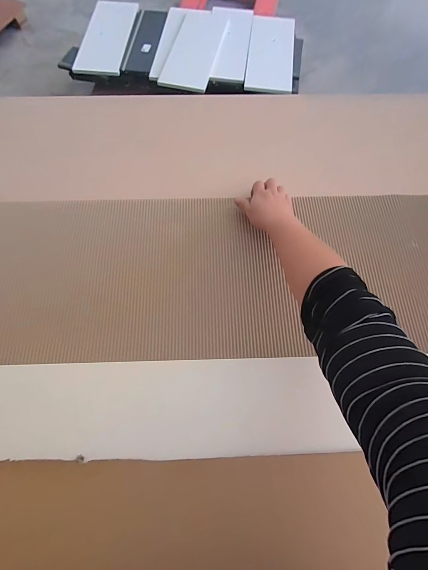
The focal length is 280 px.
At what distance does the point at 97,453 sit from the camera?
1.248 feet

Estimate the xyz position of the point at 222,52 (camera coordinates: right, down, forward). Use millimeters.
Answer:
(42, -1191, 1454)

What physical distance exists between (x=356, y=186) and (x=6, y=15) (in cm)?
228.2

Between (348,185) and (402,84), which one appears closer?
(348,185)

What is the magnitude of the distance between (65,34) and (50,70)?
0.255 meters

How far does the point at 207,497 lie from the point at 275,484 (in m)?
0.107

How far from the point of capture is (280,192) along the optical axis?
0.563 m

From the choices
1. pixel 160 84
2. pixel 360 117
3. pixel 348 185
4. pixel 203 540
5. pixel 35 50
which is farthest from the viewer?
pixel 35 50

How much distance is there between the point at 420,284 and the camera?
26.40 inches

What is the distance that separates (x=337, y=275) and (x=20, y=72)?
2.212 metres

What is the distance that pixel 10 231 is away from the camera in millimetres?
686

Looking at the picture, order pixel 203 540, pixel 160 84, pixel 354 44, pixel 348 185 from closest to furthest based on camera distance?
pixel 203 540
pixel 348 185
pixel 160 84
pixel 354 44

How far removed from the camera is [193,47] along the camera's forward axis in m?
1.458

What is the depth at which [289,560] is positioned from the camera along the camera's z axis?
15.36 inches

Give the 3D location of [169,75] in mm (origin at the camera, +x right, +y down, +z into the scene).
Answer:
(-225, -1048, 1419)

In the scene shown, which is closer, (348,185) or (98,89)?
(348,185)

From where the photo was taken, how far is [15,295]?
2.222ft

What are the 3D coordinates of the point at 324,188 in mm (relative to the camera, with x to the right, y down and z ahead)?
(422, -369, 1080)

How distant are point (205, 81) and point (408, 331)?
1449 millimetres

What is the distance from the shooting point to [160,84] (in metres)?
1.414

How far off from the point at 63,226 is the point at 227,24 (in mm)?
1509

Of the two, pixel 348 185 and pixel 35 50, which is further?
pixel 35 50

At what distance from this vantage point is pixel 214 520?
41.3 cm
